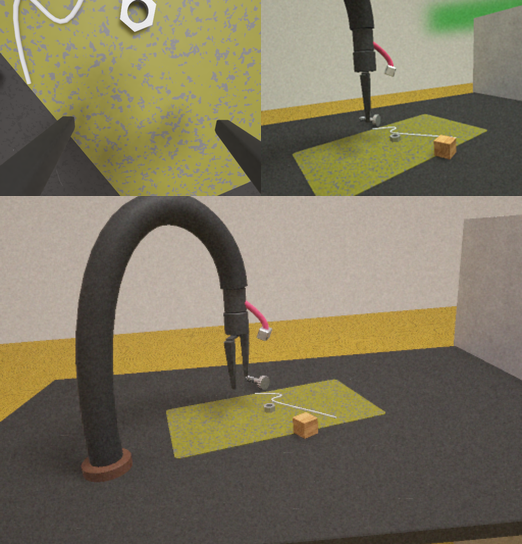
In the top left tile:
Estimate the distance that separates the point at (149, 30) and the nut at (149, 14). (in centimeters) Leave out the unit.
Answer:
1.8
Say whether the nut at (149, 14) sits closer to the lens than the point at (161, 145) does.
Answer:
Yes.
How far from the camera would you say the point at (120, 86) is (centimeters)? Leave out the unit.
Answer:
18.3
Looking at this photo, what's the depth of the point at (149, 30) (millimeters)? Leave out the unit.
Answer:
165
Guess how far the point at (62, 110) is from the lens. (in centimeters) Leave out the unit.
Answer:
19.0
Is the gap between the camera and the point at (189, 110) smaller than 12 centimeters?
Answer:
No.
